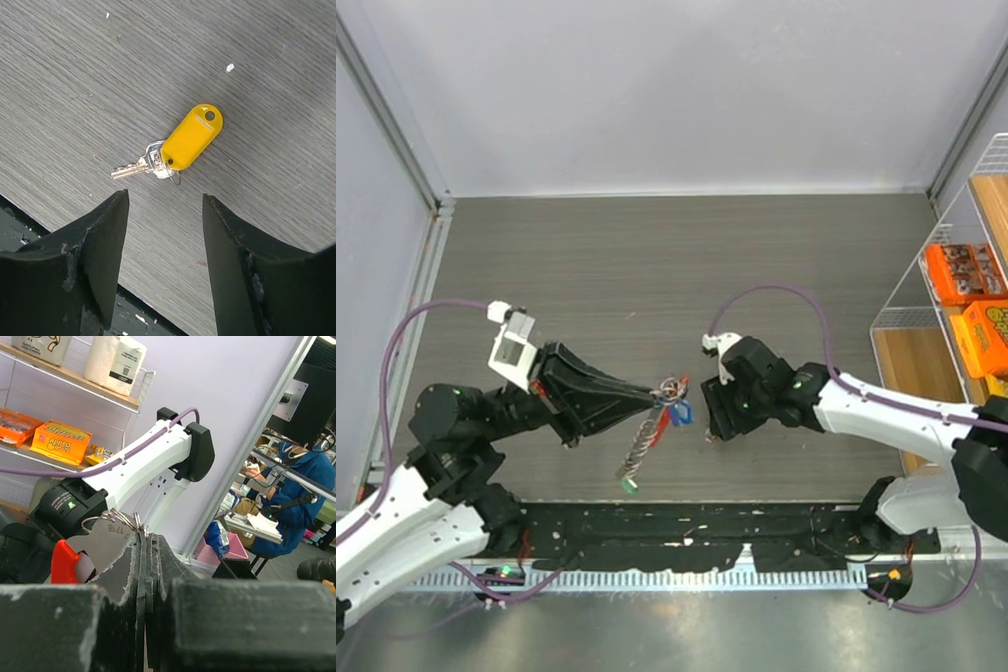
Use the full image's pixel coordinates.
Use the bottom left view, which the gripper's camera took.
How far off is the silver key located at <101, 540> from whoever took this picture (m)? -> 0.168 metres
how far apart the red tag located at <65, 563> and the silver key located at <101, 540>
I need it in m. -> 0.035 metres
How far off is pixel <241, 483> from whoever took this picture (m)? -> 0.989 metres
